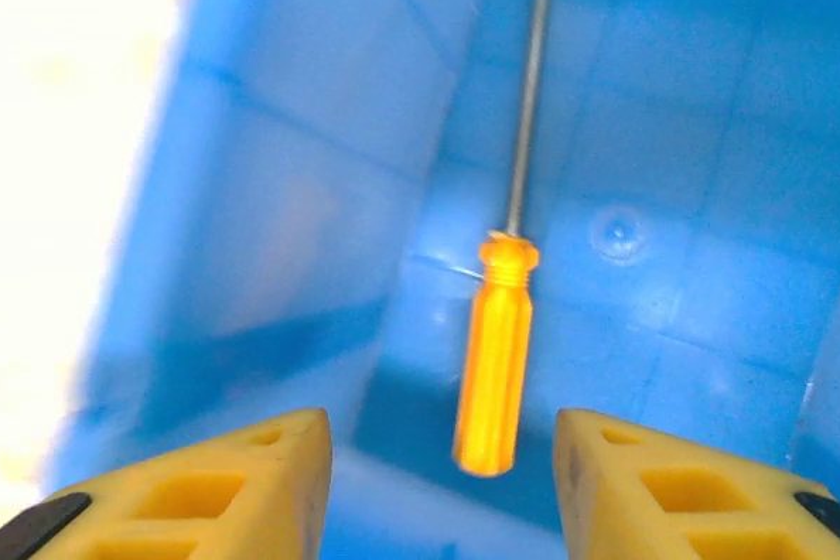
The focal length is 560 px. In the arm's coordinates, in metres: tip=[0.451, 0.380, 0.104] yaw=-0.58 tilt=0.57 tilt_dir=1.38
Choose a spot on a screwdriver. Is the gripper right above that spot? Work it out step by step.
Screwdriver: at (502, 308)
Spot straight below the gripper: (496, 368)
Gap right in the picture ≈ 0.002 m
Gap up in the picture ≈ 0.017 m
Picture right, in the arm's axes = (cos(yaw), sin(yaw)) = (cos(-0.58), sin(-0.58)) = (0.836, -0.548)
Picture up, in the arm's axes = (-sin(yaw), cos(yaw)) = (0.548, 0.836)
Move = gap right * picture right + gap up * picture up = 0.002 * (0.836, -0.548) + 0.017 * (0.548, 0.836) = (0.011, 0.013) m
New position = tip + move = (0.451, 0.380) + (0.011, 0.013) = (0.462, 0.393) m
Length of the move = sqrt(0.011^2 + 0.013^2) = 0.017 m
Lined up (within 0.02 m)? 0.017 < 0.02, so yes
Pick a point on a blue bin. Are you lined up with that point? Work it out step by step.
Blue bin: at (707, 221)
Spot straight below the gripper: (496, 368)
Gap right in the picture ≈ 0.061 m
Gap up in the picture ≈ 0.042 m
Picture right, in the arm's axes = (cos(yaw), sin(yaw)) = (cos(-0.58), sin(-0.58)) = (0.836, -0.548)
Picture up, in the arm's axes = (-sin(yaw), cos(yaw)) = (0.548, 0.836)
Move = gap right * picture right + gap up * picture up = 0.061 * (0.836, -0.548) + 0.042 * (0.548, 0.836) = (0.074, 0.002) m
New position = tip + move = (0.451, 0.380) + (0.074, 0.002) = (0.525, 0.382) m
Length of the move = sqrt(0.074^2 + 0.002^2) = 0.074 m
Lined up (within 0.02 m)? 0.074 >= 0.02, so no
